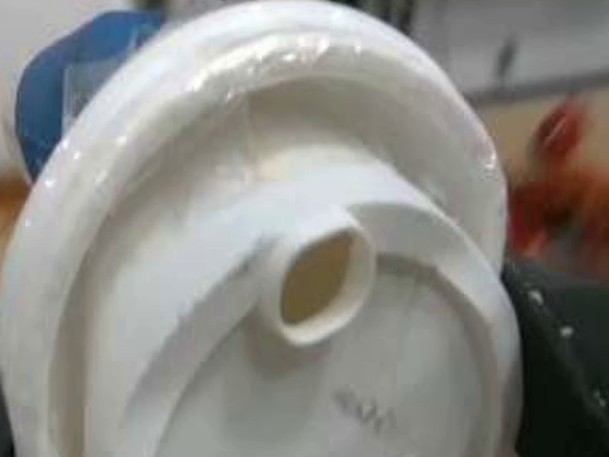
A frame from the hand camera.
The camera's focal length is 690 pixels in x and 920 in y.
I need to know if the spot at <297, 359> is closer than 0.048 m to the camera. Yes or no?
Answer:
no
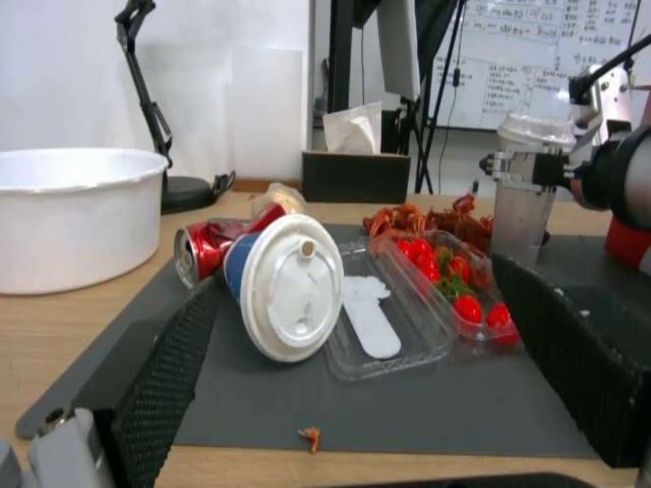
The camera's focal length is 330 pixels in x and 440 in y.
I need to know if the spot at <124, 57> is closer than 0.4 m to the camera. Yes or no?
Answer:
no
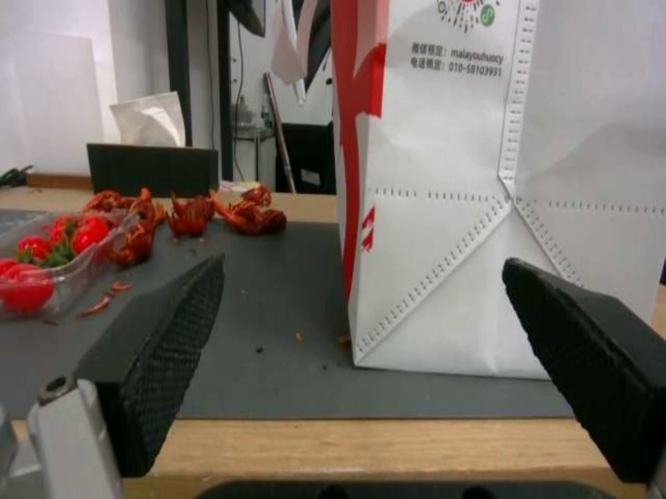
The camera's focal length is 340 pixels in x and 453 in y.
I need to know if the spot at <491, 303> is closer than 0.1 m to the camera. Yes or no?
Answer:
no
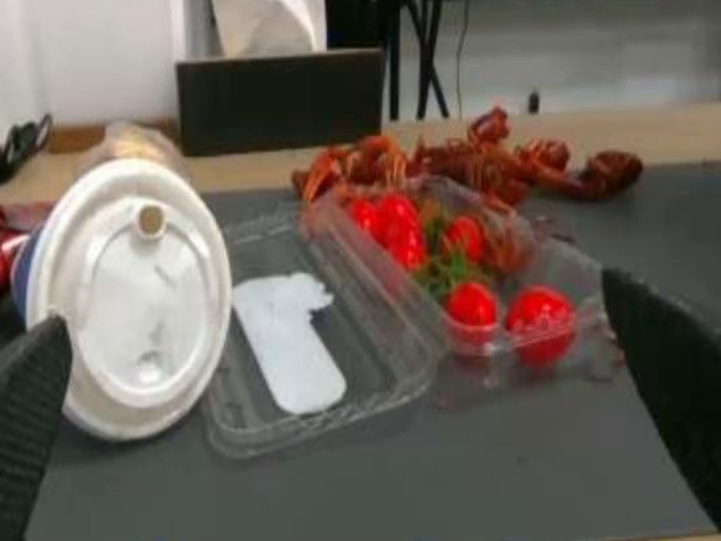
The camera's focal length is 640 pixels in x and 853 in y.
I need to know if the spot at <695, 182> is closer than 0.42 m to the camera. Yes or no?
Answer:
no
